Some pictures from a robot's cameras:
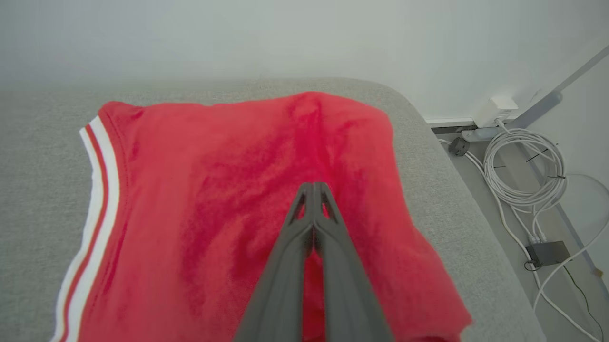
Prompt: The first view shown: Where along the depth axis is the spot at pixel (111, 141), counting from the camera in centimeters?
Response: 16.7

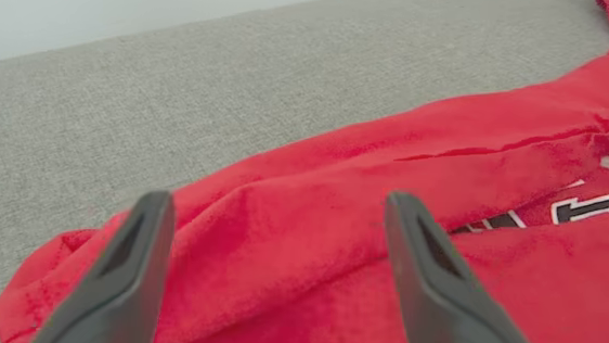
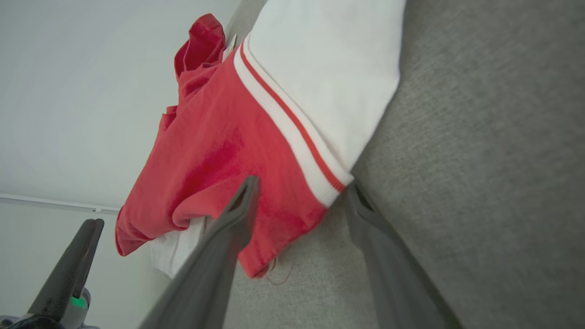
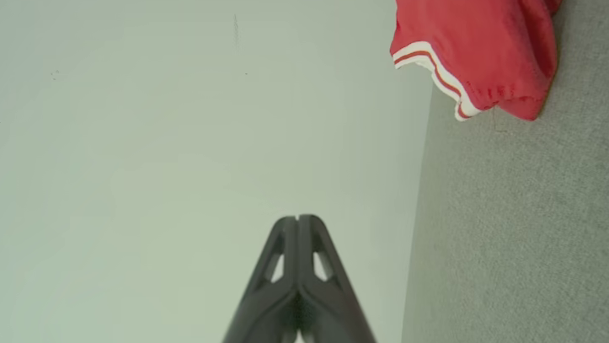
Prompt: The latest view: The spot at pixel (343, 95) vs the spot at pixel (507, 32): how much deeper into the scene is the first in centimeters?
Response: 36.2

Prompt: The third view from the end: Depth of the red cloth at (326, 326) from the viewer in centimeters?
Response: 16.3

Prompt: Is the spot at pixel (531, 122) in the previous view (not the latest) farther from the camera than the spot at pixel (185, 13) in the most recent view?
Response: no

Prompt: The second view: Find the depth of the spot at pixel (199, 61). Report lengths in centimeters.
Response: 31.9

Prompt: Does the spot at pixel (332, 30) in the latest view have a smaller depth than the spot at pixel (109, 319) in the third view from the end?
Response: no

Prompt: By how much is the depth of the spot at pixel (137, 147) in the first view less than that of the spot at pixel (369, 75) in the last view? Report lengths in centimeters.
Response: 40.6

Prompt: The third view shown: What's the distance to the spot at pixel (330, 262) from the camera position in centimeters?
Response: 11.1

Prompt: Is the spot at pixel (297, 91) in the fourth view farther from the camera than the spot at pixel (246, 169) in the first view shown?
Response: yes

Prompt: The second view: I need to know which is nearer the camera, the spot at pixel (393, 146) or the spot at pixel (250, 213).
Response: spot at pixel (250, 213)

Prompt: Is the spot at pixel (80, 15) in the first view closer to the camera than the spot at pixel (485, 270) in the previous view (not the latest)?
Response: no

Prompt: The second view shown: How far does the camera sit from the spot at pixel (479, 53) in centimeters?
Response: 34.9

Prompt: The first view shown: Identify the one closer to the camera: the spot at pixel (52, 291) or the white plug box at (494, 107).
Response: spot at pixel (52, 291)

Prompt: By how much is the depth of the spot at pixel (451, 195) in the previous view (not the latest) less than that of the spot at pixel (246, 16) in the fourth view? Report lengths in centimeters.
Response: 45.5

